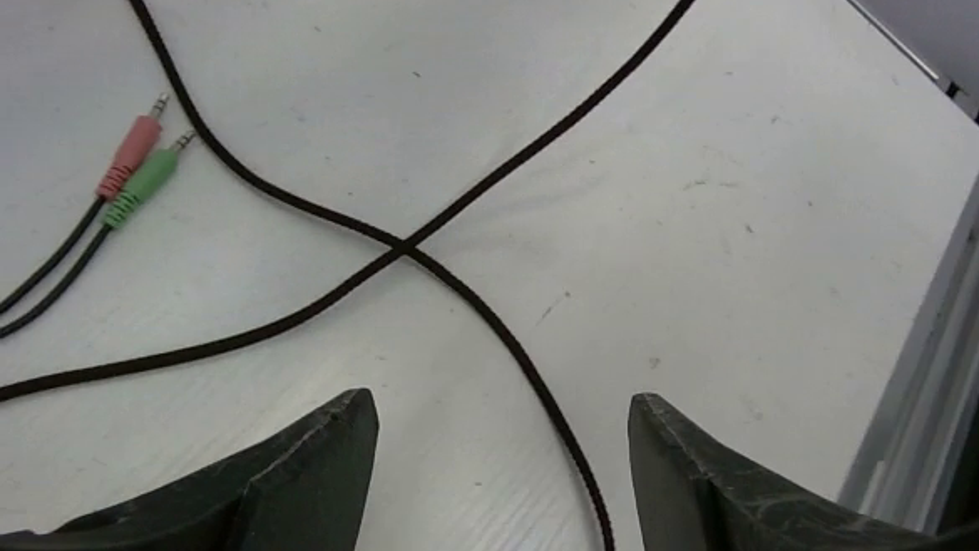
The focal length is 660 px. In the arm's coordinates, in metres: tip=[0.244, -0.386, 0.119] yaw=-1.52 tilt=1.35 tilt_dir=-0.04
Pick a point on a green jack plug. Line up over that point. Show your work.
Green jack plug: pixel (151, 176)
Where the gripper would land: (409, 491)
Error right in the picture ≈ -0.104 m
Error up in the picture ≈ 0.101 m
Picture right, in the arm's axes = (cos(yaw), sin(yaw)) = (cos(-1.52), sin(-1.52)) = (0.051, -0.999)
Picture up, in the arm's axes = (-sin(yaw), cos(yaw)) = (0.999, 0.051)
Move = error right × picture right + error up × picture up = -0.104 × (0.051, -0.999) + 0.101 × (0.999, 0.051) = (0.096, 0.109) m
Target = tip + move = (0.244, -0.386) + (0.096, 0.109) = (0.340, -0.277) m
Distance to move = √(0.096² + 0.109²) = 0.145 m
Already lined up (within 0.02 m)? 0.145 ≥ 0.02, so no
